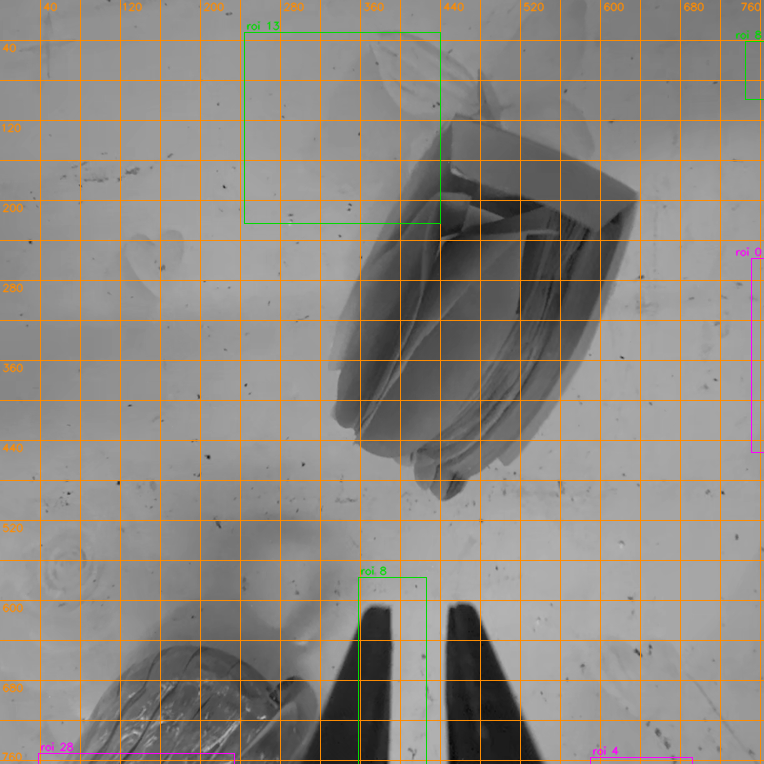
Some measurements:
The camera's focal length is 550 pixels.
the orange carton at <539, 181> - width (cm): 6.8
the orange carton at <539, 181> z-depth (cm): 15.0
